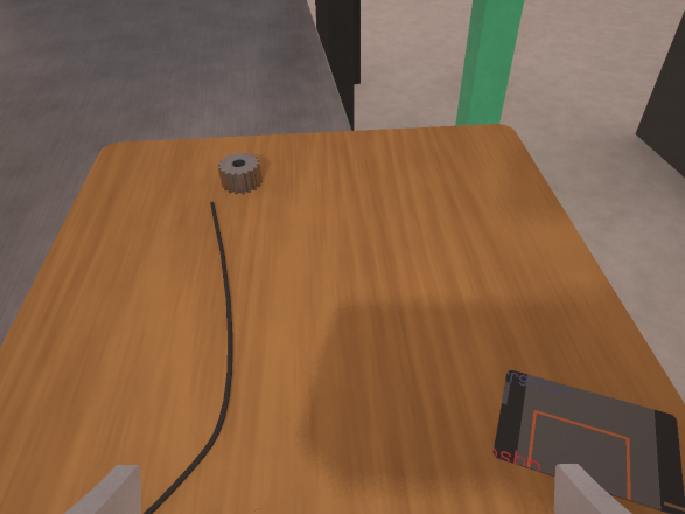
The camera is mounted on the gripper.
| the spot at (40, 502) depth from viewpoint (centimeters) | 24.6 |
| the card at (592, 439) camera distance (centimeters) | 26.1 |
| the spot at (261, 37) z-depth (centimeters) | 66.8 |
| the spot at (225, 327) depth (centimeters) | 32.0 |
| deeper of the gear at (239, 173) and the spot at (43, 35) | spot at (43, 35) |
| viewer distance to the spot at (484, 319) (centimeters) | 32.1 |
